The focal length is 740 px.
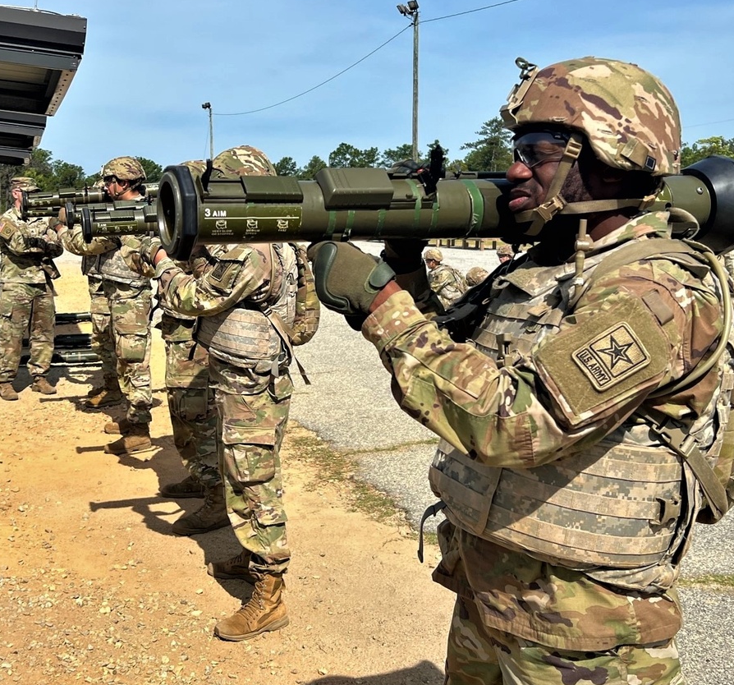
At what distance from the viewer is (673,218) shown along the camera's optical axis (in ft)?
6.80

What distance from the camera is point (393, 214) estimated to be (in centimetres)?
188

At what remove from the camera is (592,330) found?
1599 millimetres

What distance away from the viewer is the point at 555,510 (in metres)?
1.84

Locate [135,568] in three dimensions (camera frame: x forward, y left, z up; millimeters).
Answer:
(4510, 1398, -1363)

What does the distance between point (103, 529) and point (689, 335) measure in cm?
440

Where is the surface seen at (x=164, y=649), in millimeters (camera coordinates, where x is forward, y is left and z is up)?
(3712, 1003, -1520)

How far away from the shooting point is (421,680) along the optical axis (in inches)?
136

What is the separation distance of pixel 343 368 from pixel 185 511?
4646 mm

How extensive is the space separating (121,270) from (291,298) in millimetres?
3300

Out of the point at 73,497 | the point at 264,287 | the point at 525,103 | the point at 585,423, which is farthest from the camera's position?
the point at 73,497

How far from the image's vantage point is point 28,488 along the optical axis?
5.78 meters

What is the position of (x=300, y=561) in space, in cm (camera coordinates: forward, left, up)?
(460, 41, -135)

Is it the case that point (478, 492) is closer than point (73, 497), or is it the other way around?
point (478, 492)

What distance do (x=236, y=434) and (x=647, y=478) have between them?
2511 mm

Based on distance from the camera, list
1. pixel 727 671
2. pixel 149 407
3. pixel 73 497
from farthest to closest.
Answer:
1. pixel 149 407
2. pixel 73 497
3. pixel 727 671

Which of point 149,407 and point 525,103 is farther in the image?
point 149,407

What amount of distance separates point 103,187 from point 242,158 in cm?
231

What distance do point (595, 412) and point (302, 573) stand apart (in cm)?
324

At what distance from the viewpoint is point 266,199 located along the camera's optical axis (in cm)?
178

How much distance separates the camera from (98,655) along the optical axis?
363cm

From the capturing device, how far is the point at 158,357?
34.3 ft

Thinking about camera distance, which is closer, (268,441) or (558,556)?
(558,556)
